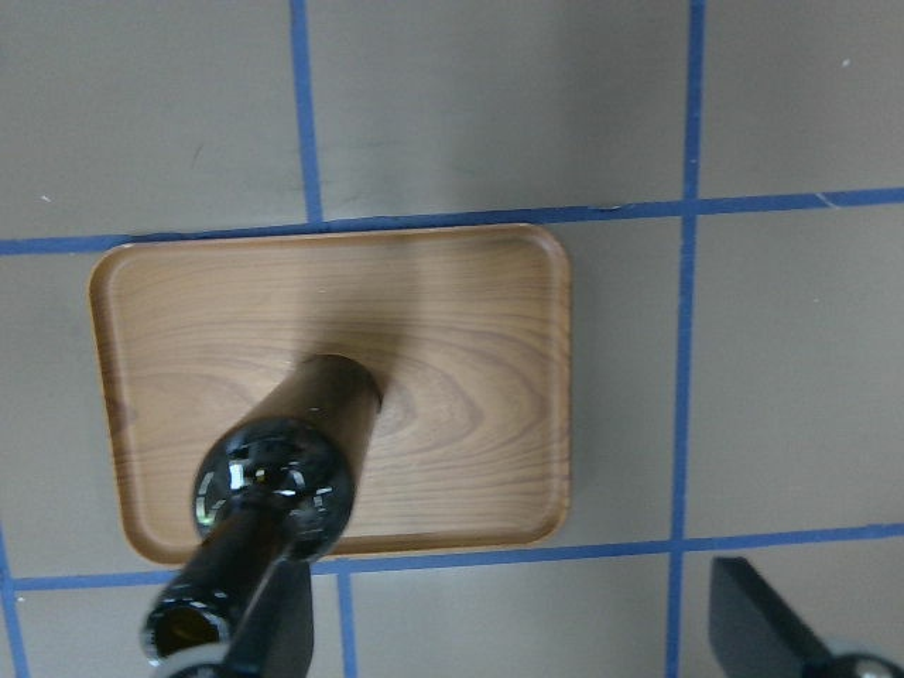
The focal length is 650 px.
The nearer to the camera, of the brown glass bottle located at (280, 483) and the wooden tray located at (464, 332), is the brown glass bottle.
